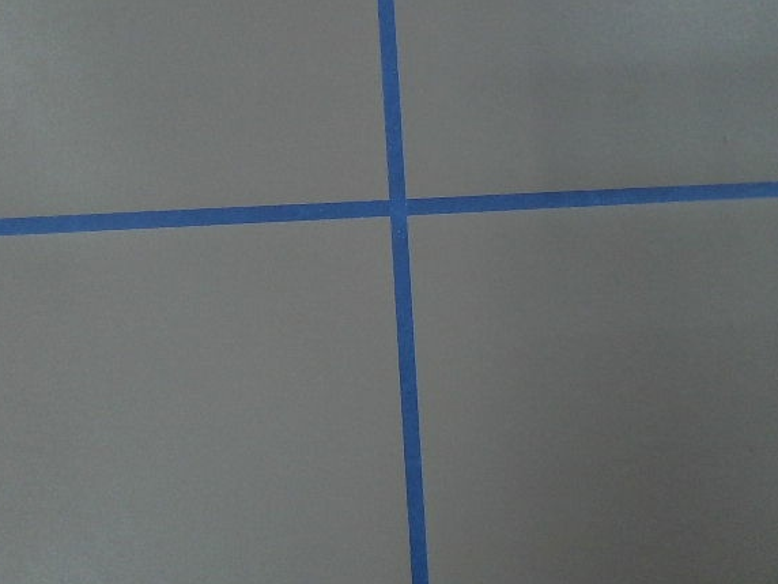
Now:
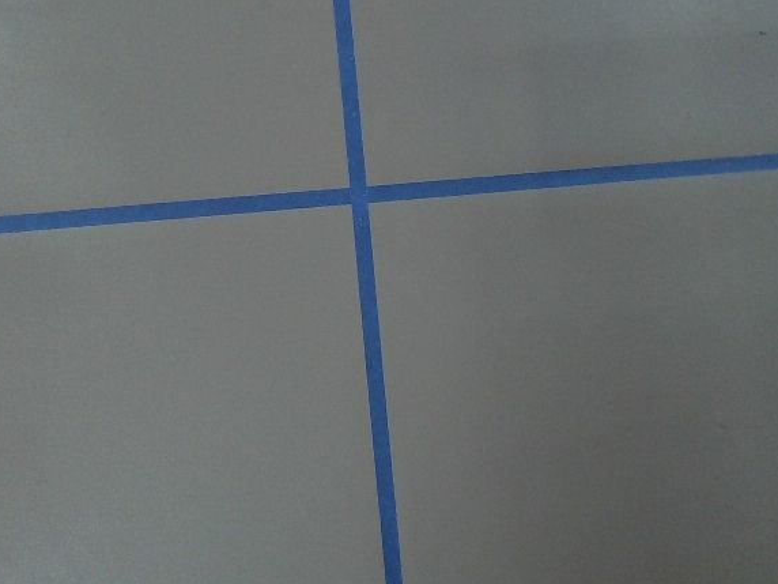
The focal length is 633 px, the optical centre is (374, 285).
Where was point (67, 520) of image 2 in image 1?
[98, 522]
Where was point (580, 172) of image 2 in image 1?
[616, 191]
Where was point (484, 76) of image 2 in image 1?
[525, 94]
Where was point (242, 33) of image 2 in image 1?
[288, 44]
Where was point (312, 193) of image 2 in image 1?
[351, 204]
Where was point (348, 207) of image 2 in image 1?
[387, 219]
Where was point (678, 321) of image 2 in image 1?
[708, 342]
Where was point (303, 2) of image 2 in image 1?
[349, 15]
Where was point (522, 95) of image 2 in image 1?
[562, 114]
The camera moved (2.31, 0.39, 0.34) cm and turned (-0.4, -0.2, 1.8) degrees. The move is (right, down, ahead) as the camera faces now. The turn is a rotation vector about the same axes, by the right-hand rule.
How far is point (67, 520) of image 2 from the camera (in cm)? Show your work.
Same point in image 1: (98, 522)
Lens distortion: small
Corrected for the turn = (98, 522) rotated by (0.4, 0.2, -1.8) degrees = (109, 525)
Parallax in x = 109 - 67 = 42 px
Pixels from centre = 109 - 374 = -265 px
Depth = (focal length * move right - pixels from centre * move ahead) / parallax = (633 * 2.31 - (-265) * 0.34) / 42 = (1462.23 - (-90.1)) / 42 = 1552.33 / 42 = 37.0 cm
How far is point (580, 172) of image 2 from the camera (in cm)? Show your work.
Same point in image 1: (616, 191)
Lens distortion: small
Corrected for the turn = (616, 191) rotated by (0.4, 0.2, -1.8) degrees = (616, 179)
Parallax in x = 616 - 580 = 36 px
Pixels from centre = 616 - 374 = 242 px
Depth = (focal length * move right - pixels from centre * move ahead) / parallax = (633 * 2.31 - 242 * 0.34) / 36 = (1462.23 - 82.28) / 36 = 1379.95 / 36 = 38.3 cm
